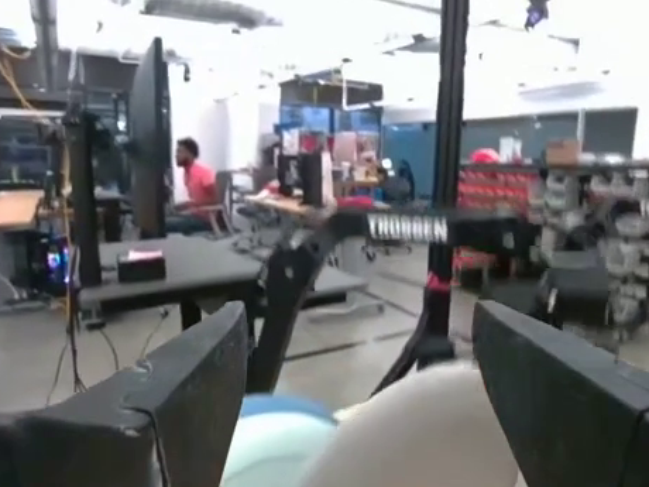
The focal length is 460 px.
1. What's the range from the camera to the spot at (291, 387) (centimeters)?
255.0 cm
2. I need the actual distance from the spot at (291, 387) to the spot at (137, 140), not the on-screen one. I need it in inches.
72.1 in
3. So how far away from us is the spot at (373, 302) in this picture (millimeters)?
3983 mm
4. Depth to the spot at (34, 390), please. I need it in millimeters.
2375 mm
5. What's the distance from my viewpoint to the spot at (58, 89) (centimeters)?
456.3 cm
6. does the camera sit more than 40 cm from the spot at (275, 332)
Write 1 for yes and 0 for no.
1
